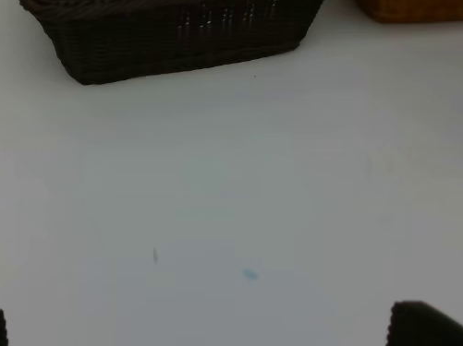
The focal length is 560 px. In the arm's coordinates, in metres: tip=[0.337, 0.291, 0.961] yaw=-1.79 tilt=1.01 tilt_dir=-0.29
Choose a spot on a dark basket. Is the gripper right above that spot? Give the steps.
Dark basket: pixel (176, 28)
Going straight down, the gripper lands: below the picture
Gap right in the picture ≈ 0.020 m
Gap up in the picture ≈ 0.359 m
Picture right, in the arm's axes = (cos(yaw), sin(yaw)) = (cos(-1.79), sin(-1.79)) = (-0.217, -0.976)
Picture up, in the arm's axes = (-sin(yaw), cos(yaw)) = (0.976, -0.217)
Move = gap right × picture right + gap up × picture up = 0.020 × (-0.217, -0.976) + 0.359 × (0.976, -0.217) = (0.346, -0.097) m
New position = tip + move = (0.337, 0.291) + (0.346, -0.097) = (0.683, 0.194) m
Distance to move = √(0.346² + (-0.097)²) = 0.359 m
Lined up (within 0.02 m)? 0.359 ≥ 0.02, so no
